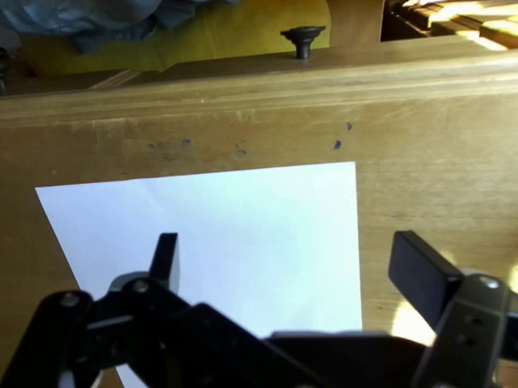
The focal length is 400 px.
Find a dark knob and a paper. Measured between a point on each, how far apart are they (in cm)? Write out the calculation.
Dark knob: at (300, 35), depth ≈ 26.5 cm
Paper: at (265, 221), depth ≈ 25.2 cm
Offset across the image ≈ 12.6 cm
Depth offset = 26.5 - 25.2 = 1.3 cm
Distance = √(offset across the image² + depth offset²) = √(12.6² + 1.3²) = 12.7 cm
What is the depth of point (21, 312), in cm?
36.7
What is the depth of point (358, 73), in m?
0.201
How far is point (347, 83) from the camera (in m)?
0.202
